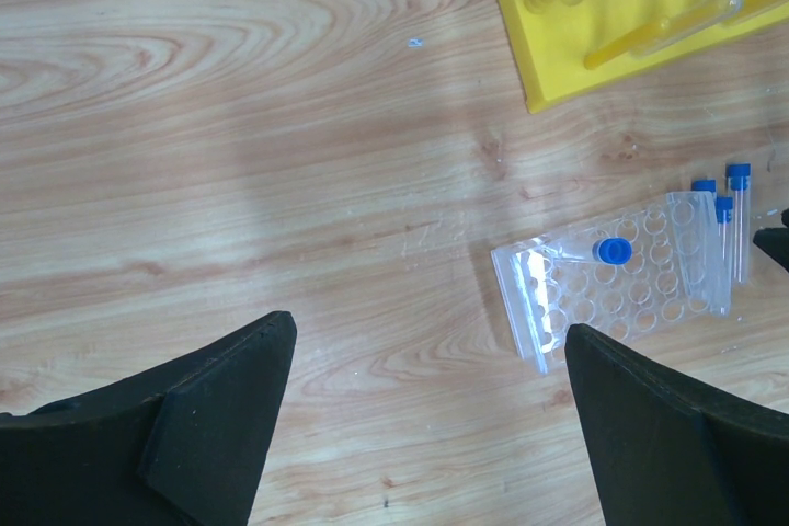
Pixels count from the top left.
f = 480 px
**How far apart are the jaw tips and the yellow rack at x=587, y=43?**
219 millimetres

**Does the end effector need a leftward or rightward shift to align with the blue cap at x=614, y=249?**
Right

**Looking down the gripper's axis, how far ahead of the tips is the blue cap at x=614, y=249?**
70 millimetres

